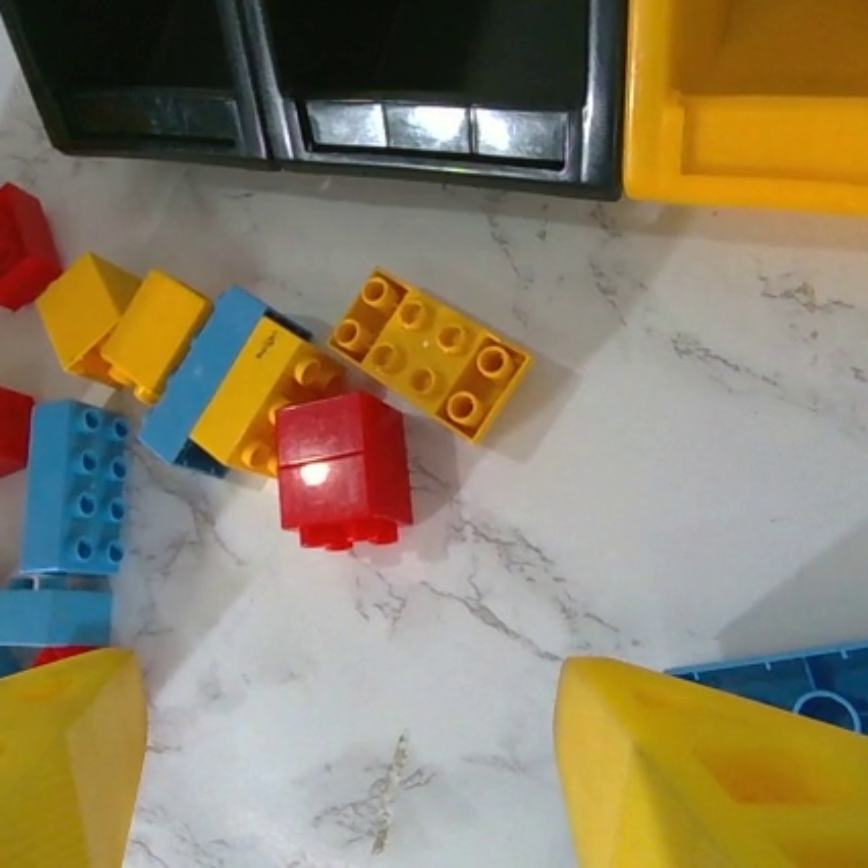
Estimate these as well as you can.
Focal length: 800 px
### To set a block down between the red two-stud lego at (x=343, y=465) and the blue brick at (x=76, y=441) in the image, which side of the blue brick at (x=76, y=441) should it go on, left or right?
Right.

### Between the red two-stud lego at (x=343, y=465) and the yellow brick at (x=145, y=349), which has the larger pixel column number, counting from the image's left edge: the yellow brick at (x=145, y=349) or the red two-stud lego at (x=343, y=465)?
The red two-stud lego.

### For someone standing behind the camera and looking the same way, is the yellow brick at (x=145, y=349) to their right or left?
Left.

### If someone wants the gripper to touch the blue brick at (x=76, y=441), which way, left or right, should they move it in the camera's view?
Left.

